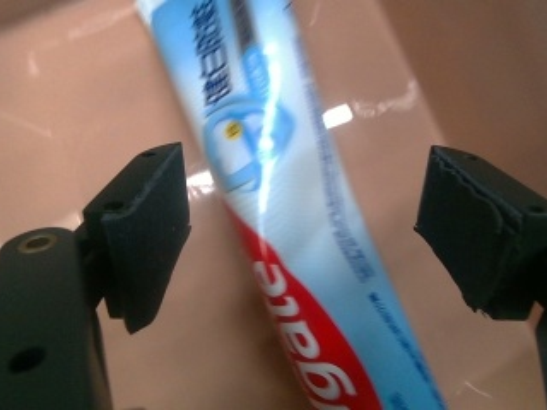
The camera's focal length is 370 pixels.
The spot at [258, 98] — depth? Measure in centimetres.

It's about 10.8 centimetres away.

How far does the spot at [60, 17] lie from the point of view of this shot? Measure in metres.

Somewhere near 0.144 metres.

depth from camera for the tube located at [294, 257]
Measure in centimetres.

About 10.4 centimetres.

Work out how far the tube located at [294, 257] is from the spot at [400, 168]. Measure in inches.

They're about 2.5 inches apart.

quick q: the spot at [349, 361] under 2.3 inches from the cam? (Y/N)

N

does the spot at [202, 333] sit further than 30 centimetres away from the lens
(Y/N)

N

